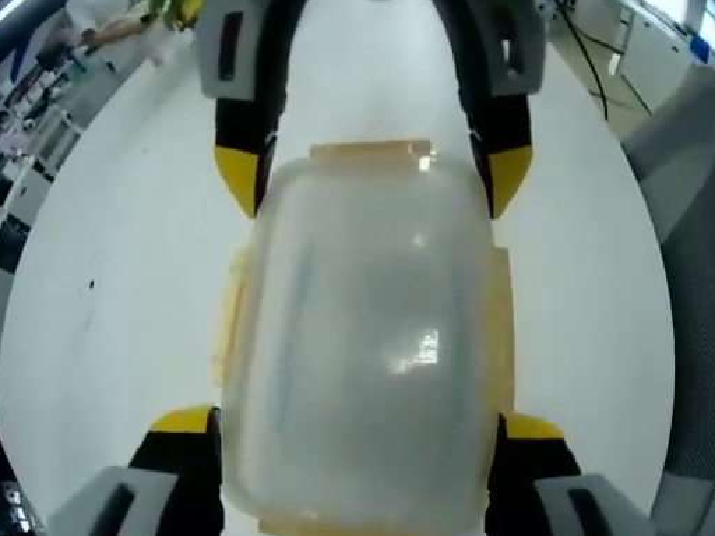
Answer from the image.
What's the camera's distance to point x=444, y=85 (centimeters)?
The camera is 25.8 cm from point x=444, y=85.
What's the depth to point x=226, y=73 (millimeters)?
The depth is 77 mm.
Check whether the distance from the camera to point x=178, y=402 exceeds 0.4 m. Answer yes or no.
no
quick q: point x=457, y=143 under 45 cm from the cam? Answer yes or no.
yes
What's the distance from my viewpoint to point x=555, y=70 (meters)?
Point x=555, y=70 sits about 0.261 m away.
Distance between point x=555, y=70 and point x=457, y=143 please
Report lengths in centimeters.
Straight line: 24.6 cm.
